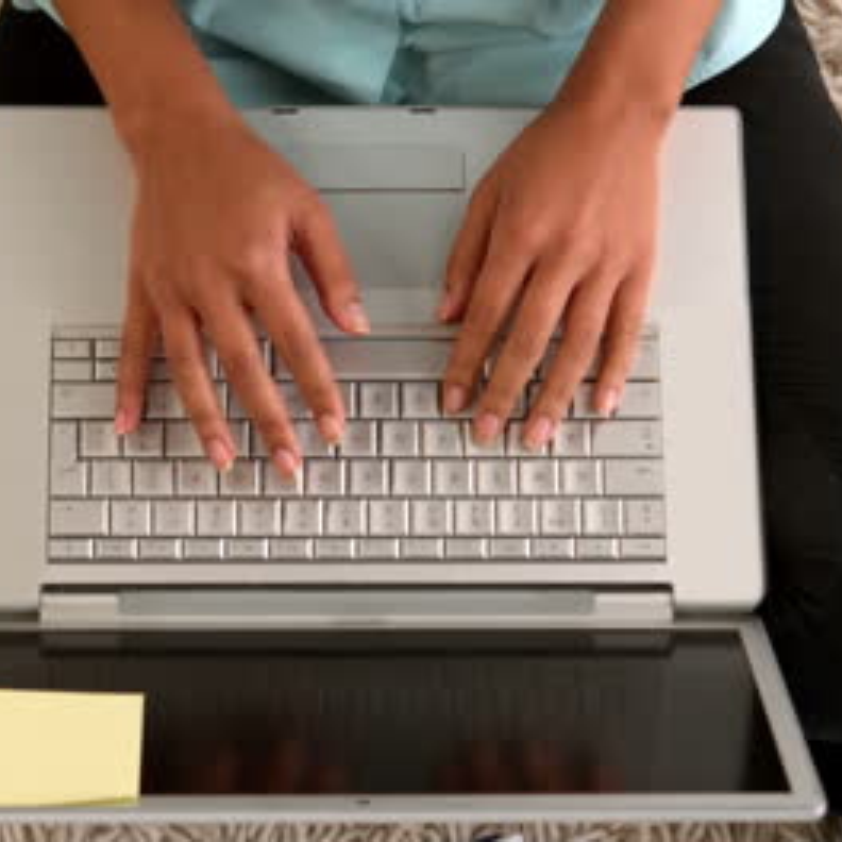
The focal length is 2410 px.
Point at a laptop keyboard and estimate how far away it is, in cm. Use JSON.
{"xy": [355, 476], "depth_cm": 105.4}
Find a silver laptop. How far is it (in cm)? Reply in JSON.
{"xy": [374, 531], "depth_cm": 105.1}
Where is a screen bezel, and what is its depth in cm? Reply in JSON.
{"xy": [384, 802], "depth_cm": 97.0}
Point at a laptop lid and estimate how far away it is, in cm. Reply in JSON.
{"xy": [406, 719], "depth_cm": 101.2}
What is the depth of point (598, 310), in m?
1.048
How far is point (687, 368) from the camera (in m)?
1.059
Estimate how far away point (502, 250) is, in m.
1.049
